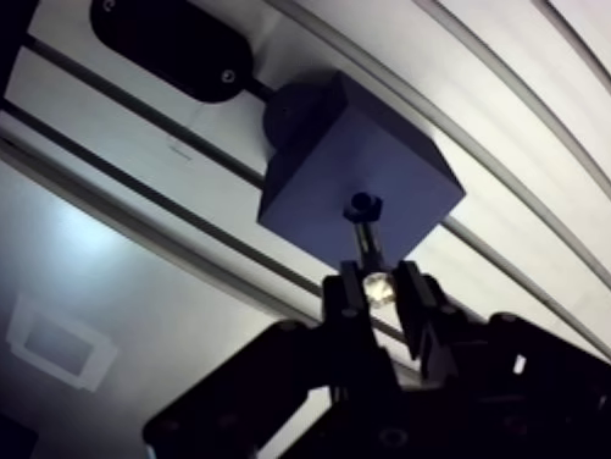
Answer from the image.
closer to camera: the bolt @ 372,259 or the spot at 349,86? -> The bolt @ 372,259
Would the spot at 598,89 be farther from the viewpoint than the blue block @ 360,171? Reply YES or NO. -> YES
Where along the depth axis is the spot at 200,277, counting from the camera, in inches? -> 12.7 in
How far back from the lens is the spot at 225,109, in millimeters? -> 270 mm
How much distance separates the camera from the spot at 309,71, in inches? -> 10.2 in
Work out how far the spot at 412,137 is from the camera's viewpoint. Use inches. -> 9.4 in
